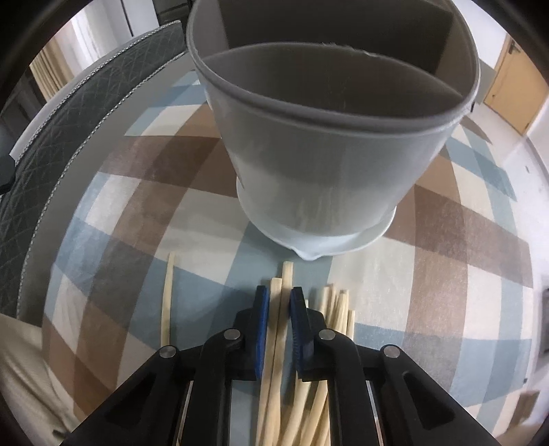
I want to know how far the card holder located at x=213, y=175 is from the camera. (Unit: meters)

I can't see the card holder here.

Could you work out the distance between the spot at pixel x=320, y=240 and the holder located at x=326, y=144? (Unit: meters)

The distance separating the spot at pixel x=320, y=240 and the holder located at x=326, y=144 is roughly 0.069 m.

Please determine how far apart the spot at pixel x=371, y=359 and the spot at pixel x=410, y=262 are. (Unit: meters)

The distance from the spot at pixel x=371, y=359 to the spot at pixel x=410, y=262 is 0.094 m.

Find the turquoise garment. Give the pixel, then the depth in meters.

I don't see the turquoise garment anywhere in the frame.

